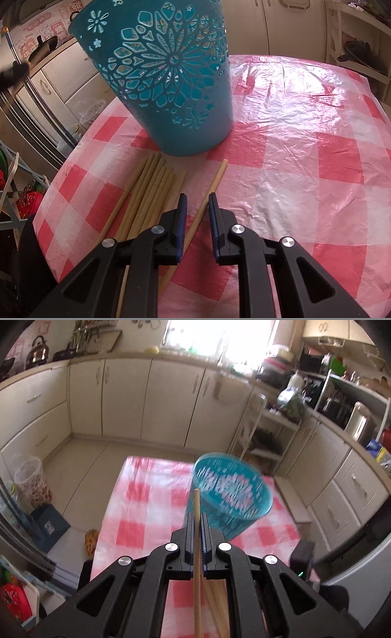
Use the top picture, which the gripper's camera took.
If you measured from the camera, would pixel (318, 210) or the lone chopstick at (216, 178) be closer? Pixel (318, 210).
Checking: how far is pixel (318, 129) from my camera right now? 13.1 cm.
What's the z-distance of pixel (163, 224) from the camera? 8.8 cm.
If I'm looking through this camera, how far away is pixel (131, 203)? 14.2 cm.
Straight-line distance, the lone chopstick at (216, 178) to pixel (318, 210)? 8.9 cm.
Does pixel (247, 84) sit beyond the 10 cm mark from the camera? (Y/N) Y.
